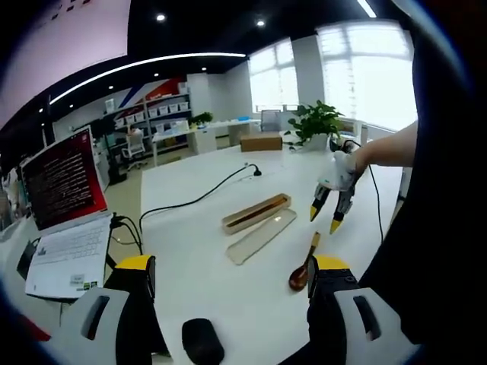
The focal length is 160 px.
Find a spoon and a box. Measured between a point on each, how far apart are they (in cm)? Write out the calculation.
Spoon: at (298, 279), depth: about 26.0 cm
Box: at (268, 141), depth: about 110.0 cm
Offset across the image: about 50.1 cm
Depth offset = 110.0 - 26.0 = 84.0 cm
Straight-line distance = sqrt(offset across the image^2 + depth offset^2) = sqrt(50.1^2 + 84.0^2) = 97.8 cm
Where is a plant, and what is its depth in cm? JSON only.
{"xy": [205, 117], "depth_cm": 320.7}
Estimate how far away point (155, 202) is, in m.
0.611
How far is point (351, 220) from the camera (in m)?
0.402
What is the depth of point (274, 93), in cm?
336.8
